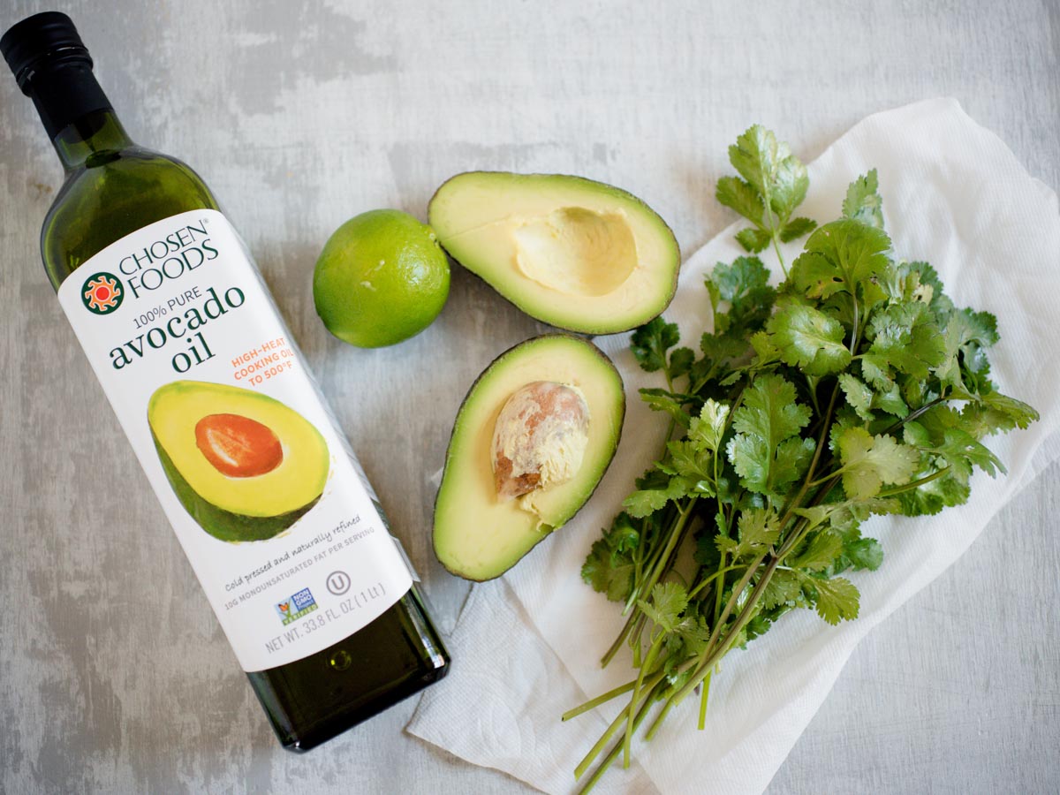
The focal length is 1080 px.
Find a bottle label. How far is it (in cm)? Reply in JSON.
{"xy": [237, 439], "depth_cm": 39.6}
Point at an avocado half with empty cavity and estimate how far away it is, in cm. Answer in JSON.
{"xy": [560, 246], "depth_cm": 44.4}
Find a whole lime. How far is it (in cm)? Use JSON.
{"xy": [381, 279], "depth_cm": 41.4}
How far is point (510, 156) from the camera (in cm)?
47.4
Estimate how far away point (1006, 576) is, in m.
0.466
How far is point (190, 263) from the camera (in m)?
0.395
